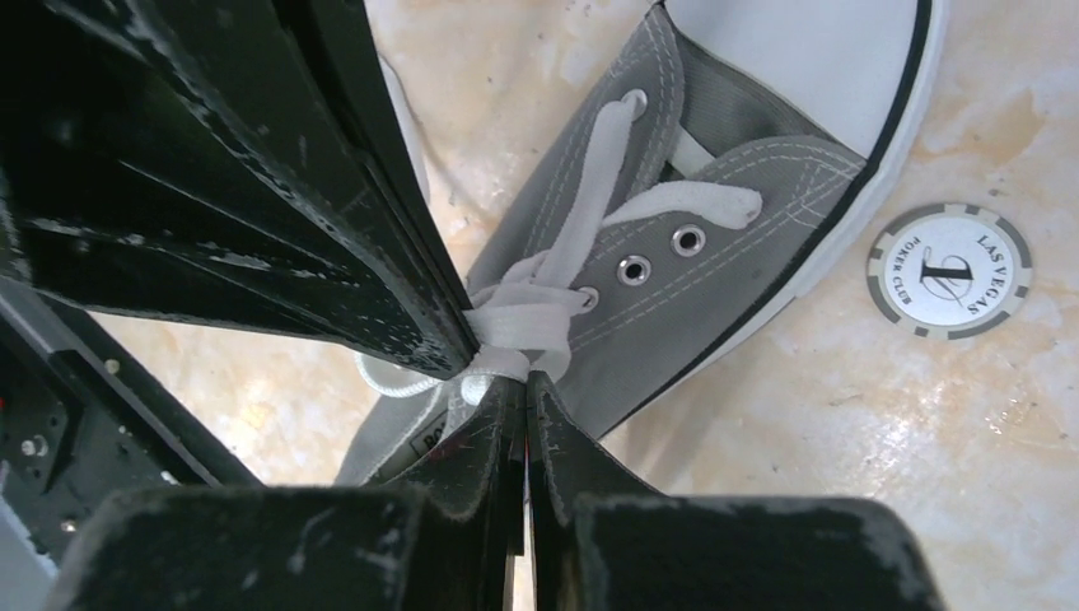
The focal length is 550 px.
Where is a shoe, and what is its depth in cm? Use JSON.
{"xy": [706, 190], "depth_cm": 13.7}
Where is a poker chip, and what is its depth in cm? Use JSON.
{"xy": [949, 273], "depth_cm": 16.1}
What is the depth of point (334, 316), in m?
0.114
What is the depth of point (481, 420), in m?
0.105
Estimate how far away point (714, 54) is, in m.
0.143
